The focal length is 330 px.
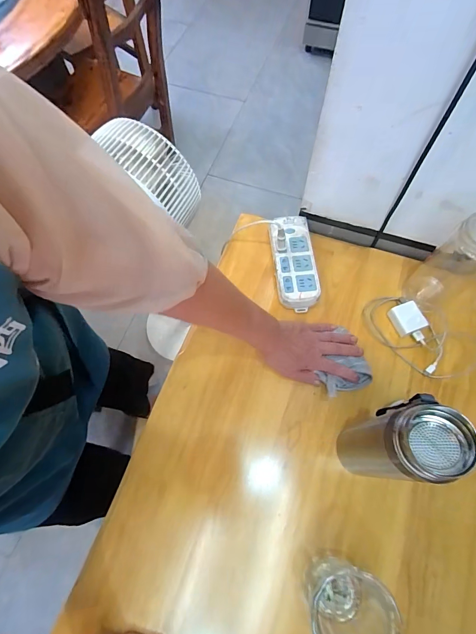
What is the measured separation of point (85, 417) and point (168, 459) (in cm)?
17.4

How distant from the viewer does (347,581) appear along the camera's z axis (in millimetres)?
431

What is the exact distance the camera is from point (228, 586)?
1.406 feet

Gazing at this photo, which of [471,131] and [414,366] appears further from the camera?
[414,366]

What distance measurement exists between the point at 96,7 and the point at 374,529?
129.6 centimetres

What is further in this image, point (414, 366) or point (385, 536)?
point (414, 366)

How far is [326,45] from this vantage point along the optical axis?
1.981 meters

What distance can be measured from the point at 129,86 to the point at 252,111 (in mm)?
770

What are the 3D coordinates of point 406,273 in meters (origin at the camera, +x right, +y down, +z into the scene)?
(0.318, -0.080, 0.630)

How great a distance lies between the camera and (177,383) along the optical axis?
21.89 inches

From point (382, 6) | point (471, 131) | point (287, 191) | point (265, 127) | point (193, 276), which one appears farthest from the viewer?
point (265, 127)

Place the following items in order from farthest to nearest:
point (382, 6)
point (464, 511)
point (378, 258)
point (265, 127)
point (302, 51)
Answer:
point (302, 51), point (265, 127), point (378, 258), point (464, 511), point (382, 6)

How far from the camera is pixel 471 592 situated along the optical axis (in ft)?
1.474

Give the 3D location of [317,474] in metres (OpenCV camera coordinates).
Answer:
(0.121, 0.239, 0.493)

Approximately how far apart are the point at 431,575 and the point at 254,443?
0.297m

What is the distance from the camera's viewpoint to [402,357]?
564mm

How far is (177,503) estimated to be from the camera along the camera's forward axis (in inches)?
18.60

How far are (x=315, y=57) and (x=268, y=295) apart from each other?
83.34 inches

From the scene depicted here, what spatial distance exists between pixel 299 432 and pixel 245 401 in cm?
9.9

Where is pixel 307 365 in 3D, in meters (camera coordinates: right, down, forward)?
(0.112, 0.078, 0.528)

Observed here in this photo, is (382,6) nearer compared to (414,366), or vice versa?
(382,6)

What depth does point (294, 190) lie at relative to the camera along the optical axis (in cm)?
164.0

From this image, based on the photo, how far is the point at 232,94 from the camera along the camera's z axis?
200.3 centimetres
